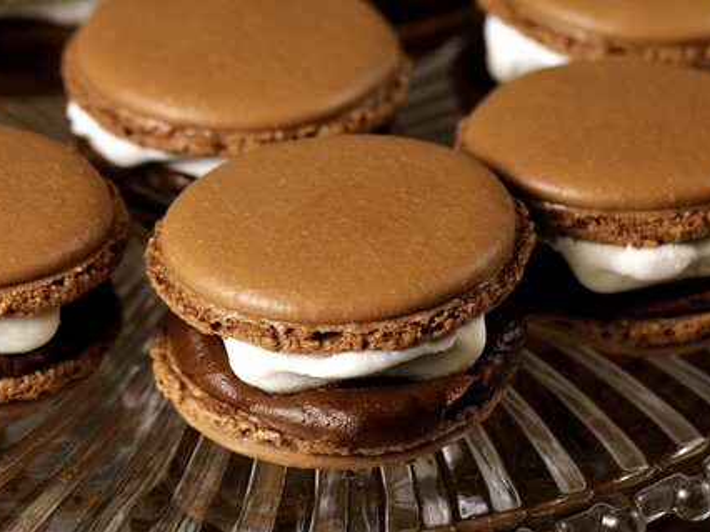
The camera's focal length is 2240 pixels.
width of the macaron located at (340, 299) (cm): 5.1
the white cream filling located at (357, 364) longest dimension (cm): 3.3
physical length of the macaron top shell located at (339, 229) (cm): 4.8
